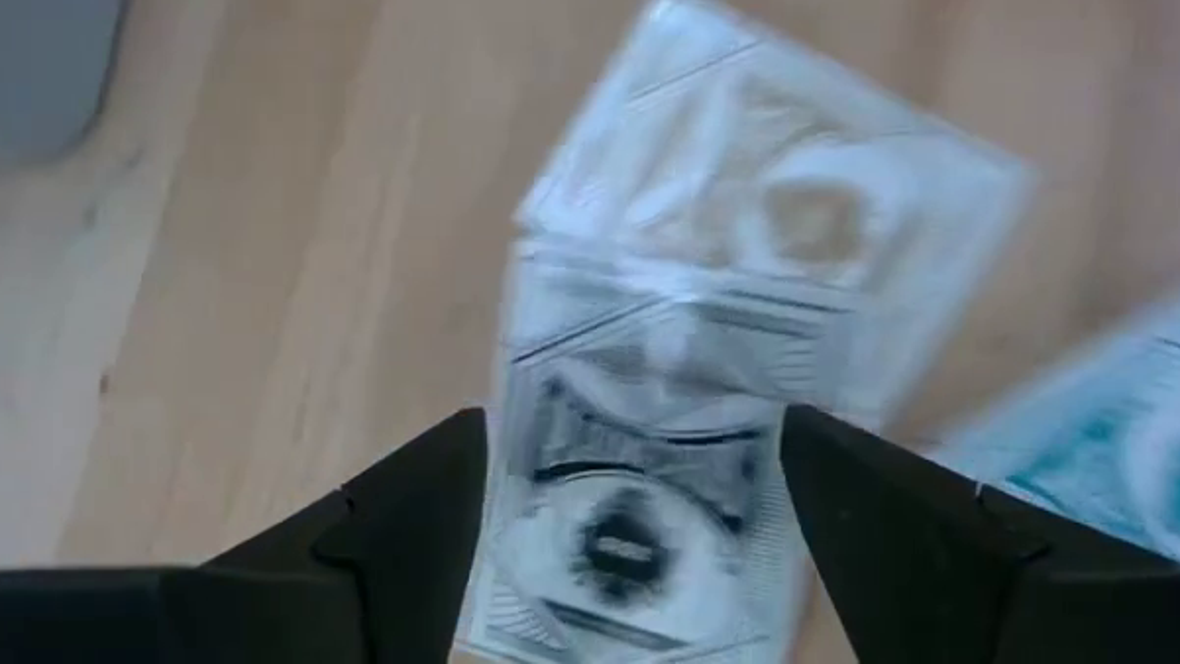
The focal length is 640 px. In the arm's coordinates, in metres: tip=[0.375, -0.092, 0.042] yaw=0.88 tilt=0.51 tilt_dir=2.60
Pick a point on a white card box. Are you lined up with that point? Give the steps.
White card box: pixel (654, 456)
Where the gripper would land: (629, 426)
Gap right in the image ≈ 0.004 m
Gap up in the image ≈ -0.005 m
Image right, in the arm's axes = (cos(yaw), sin(yaw)) = (cos(0.88), sin(0.88)) = (0.637, 0.771)
Image up, in the arm's axes = (-sin(yaw), cos(yaw)) = (-0.771, 0.637)
Move = gap right * image right + gap up * image up = 0.004 * (0.637, 0.771) + (-0.005) * (-0.771, 0.637) = (0.006, 0.000) m
Goal = tip + move = (0.375, -0.092) + (0.006, 0.000) = (0.381, -0.092) m
Length of the move = sqrt(0.006^2 + 0.000^2) = 0.006 m
Lined up (within 0.02 m)? 0.006 < 0.02, so yes
